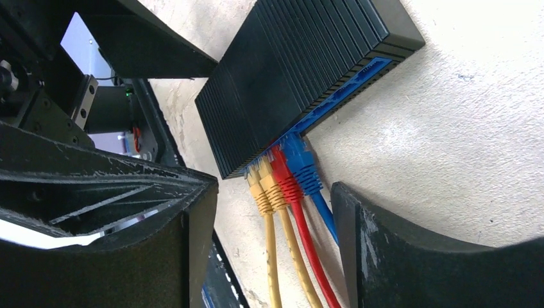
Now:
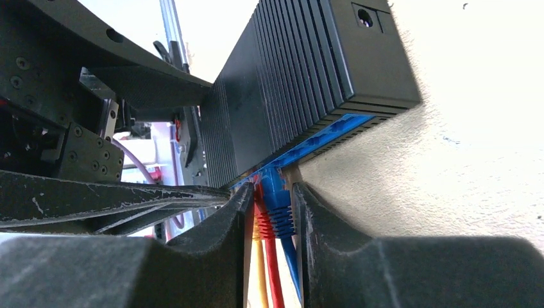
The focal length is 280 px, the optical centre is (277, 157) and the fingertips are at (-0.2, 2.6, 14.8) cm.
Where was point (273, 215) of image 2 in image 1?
[300, 175]
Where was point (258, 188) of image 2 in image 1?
[278, 157]
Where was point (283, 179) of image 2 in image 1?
[304, 143]
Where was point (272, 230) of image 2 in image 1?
[300, 190]
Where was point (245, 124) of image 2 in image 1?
[261, 97]
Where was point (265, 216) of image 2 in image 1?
[291, 179]
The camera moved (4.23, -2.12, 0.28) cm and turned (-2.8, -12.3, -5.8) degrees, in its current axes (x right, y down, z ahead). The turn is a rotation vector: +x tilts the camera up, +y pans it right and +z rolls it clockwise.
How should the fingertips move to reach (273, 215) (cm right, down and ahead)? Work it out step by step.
Same point in image 1: (300, 175)
Lens distortion: small
Corrected for the turn = (300, 175) rotated by (2.8, 12.3, 5.8) degrees = (361, 167)
Shift in x = 361 − 273 = 88 px
Pixels from centre = 361 − 277 = 84 px
Depth = (focal length × move right − pixels from centre × move ahead) / shift = (280 × 4.23 − 84 × 0.28) / 88 = (1184.4 − 23.52) / 88 = 1160.88 / 88 = 13.2 cm
Right of the camera = (x − centre x) × depth / focal length = (273 − 277) × 13.2 / 280 = -0.2 cm
Down from the camera = (y − centre y) × depth / focal length = (215 − 157) × 13.2 / 280 = 2.7 cm
From the fingertips = (right, down, depth) − fingertips = (-0.2, 2.7, 13.2) − (-0.2, 2.6, 14.8) = (0.0, 0.1, -1.6) cm
Between the fingers? maybe
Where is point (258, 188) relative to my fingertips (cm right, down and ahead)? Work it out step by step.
Same point in image 1: (278, 157)
Lens distortion: small
Corrected for the turn = (278, 157) rotated by (2.8, 12.3, 5.8) degrees = (340, 146)
Shift in x = 340 − 258 = 82 px
Pixels from centre = 340 − 277 = 63 px
Depth = (focal length × move right − pixels from centre × move ahead) / shift = (280 × 4.23 − 63 × 0.28) / 82 = (1184.4 − 17.64) / 82 = 1166.76 / 82 = 14.2 cm
Right of the camera = (x − centre x) × depth / focal length = (258 − 277) × 14.2 / 280 = -1.0 cm
Down from the camera = (y − centre y) × depth / focal length = (188 − 157) × 14.2 / 280 = 1.6 cm
From the fingertips = (right, down, depth) − fingertips = (-1.0, 1.6, 14.2) − (-0.2, 2.6, 14.8) = (-0.8, -1.0, -0.6) cm
Between the fingers? maybe
